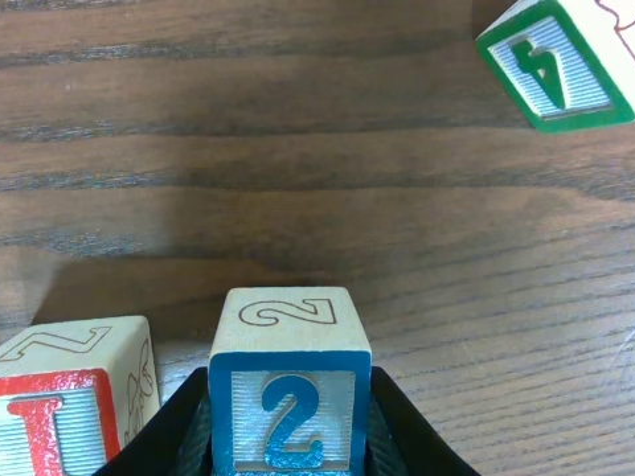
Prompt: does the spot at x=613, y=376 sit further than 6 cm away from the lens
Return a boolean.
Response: True

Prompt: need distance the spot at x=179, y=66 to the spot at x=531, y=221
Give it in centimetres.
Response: 9.8 cm.

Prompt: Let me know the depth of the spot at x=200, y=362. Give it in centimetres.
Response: 11.0 cm.

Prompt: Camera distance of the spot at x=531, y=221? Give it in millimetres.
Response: 118 mm.

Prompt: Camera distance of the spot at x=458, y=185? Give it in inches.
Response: 4.5 in.

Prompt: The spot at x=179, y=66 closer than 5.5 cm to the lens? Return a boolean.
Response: False

